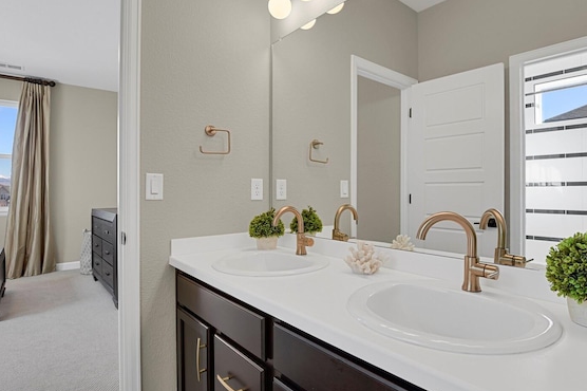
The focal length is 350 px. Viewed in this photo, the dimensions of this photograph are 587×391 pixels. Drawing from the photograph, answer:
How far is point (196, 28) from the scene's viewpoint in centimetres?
173

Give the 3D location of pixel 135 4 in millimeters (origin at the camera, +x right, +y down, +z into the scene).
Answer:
(-700, -847, 1544)

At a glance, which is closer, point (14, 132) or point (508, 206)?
point (508, 206)

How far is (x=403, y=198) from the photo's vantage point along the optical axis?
4.54ft

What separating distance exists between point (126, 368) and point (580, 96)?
1944 mm

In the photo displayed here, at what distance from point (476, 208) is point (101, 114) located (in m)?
5.60

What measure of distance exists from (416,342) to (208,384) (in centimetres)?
100

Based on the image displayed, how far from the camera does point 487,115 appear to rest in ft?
3.72

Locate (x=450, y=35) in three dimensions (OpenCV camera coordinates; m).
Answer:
(0.56, -0.57, 1.23)

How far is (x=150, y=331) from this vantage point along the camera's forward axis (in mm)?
1639

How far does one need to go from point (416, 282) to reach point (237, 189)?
3.62ft

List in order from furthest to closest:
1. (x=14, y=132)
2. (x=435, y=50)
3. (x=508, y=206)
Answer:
(x=14, y=132)
(x=435, y=50)
(x=508, y=206)

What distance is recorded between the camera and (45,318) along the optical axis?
10.4 feet

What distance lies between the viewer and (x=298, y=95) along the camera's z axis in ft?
6.28

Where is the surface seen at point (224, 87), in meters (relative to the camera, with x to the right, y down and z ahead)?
(-0.36, -0.57, 1.84)

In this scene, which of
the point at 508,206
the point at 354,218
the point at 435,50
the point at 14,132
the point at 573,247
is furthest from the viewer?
the point at 14,132

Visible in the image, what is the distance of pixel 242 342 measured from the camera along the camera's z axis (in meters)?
1.15

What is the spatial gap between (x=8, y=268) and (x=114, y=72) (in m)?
2.86

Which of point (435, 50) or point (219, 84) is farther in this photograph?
point (219, 84)

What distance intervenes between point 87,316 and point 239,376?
2733 millimetres

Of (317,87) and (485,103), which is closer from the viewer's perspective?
(485,103)

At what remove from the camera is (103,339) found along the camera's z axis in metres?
2.76

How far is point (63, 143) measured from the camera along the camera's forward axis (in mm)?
5036
